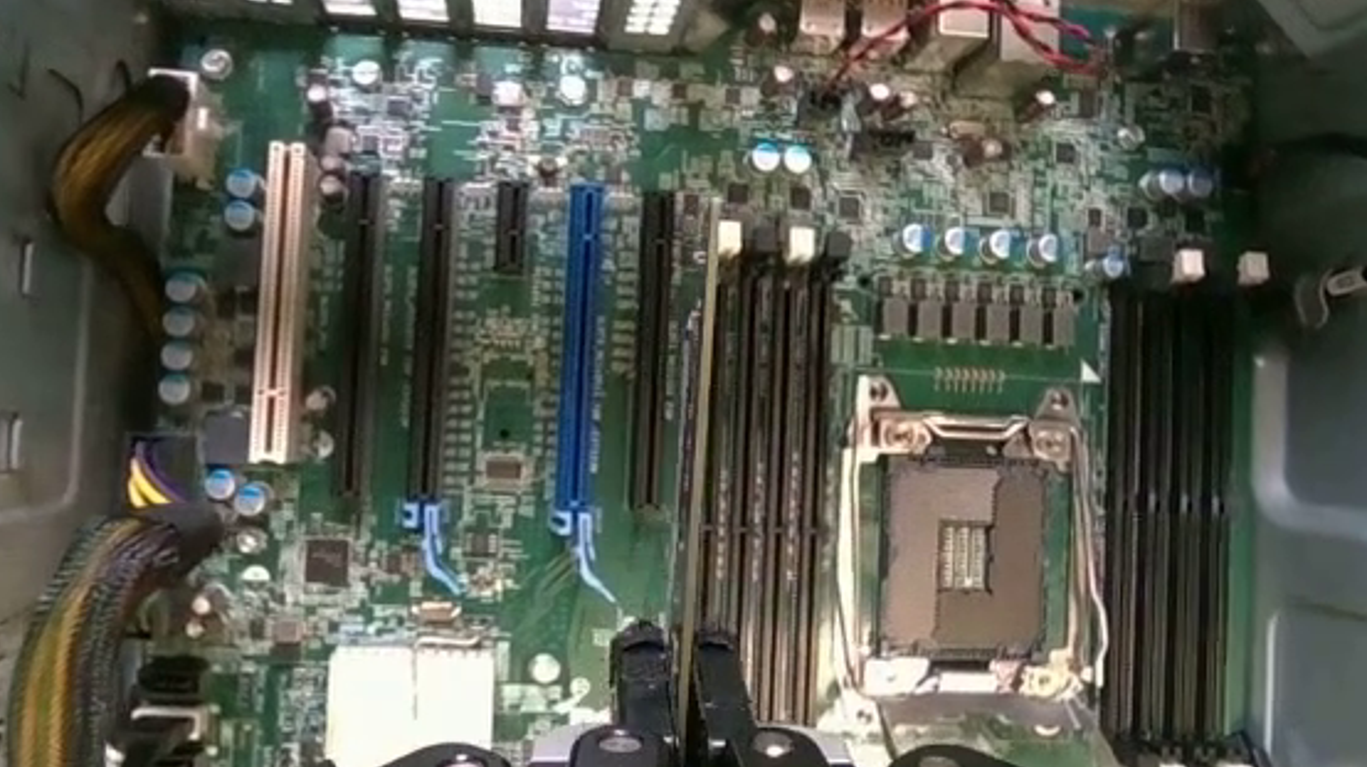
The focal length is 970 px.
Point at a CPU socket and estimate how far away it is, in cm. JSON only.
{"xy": [970, 533], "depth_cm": 28.4}
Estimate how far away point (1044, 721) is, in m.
0.272
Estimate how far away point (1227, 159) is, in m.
0.297
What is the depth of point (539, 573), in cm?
27.4
